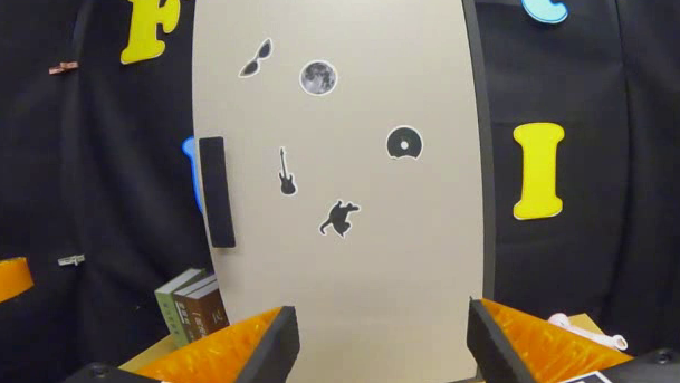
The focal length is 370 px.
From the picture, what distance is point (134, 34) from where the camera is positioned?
81.4 centimetres

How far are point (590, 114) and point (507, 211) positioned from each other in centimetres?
38.4

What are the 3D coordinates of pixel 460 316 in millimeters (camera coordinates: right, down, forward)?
(147, 185, 412)

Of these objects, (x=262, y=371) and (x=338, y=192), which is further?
(x=338, y=192)

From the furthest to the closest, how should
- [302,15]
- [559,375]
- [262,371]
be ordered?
[302,15]
[262,371]
[559,375]

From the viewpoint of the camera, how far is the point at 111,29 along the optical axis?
0.819 metres

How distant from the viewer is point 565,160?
811 millimetres

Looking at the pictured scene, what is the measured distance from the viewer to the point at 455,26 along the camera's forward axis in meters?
0.351

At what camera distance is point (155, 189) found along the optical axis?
896 mm

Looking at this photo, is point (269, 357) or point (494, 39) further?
point (494, 39)

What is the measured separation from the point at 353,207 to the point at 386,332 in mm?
188

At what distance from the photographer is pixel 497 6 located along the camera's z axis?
2.424 ft

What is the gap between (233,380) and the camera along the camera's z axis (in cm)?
9.1

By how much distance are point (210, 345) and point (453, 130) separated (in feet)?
1.124

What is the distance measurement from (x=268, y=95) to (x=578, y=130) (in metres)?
0.831

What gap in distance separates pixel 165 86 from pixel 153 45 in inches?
5.77

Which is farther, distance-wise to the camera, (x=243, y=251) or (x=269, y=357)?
(x=243, y=251)

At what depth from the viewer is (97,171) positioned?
89.2cm

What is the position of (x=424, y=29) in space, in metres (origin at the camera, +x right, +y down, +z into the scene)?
(0.093, -0.204, 0.353)

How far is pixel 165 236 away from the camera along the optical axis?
2.982 feet

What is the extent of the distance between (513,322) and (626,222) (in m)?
1.037

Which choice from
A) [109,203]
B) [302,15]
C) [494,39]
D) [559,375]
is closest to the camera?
[559,375]

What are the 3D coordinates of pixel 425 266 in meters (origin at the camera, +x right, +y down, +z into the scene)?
(0.098, 0.101, 0.401)
